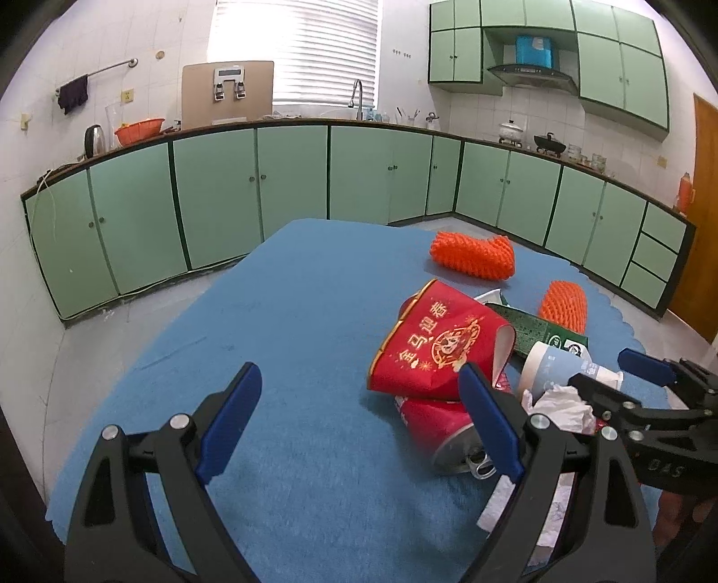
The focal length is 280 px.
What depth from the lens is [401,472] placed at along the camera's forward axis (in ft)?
0.467

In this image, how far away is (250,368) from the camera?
0.100 m

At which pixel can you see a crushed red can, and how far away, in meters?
[442,432], 0.129 meters

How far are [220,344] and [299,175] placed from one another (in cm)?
139.4

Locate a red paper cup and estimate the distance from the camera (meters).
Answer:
(437,347), 0.170 meters

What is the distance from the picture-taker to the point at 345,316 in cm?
27.6

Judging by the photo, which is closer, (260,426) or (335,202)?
(260,426)

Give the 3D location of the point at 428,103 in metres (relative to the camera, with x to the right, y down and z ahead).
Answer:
(0.694, -1.980, 2.303)

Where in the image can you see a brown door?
(700, 215)

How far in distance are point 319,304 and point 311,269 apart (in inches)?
3.19

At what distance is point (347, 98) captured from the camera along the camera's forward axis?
1.826 metres

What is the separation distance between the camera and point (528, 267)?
1.287 ft

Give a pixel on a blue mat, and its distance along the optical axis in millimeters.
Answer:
(287, 341), 240 millimeters

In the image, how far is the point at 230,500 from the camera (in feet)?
0.377

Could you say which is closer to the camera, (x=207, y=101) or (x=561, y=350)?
(x=561, y=350)

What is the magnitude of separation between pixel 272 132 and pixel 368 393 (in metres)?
1.423

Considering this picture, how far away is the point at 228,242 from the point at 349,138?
0.928 m

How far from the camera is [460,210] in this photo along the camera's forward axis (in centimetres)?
239.1

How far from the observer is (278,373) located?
0.682ft

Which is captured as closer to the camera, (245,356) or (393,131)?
(245,356)

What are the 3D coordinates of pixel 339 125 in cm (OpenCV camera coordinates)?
(-13.3, -98.2, 138.7)
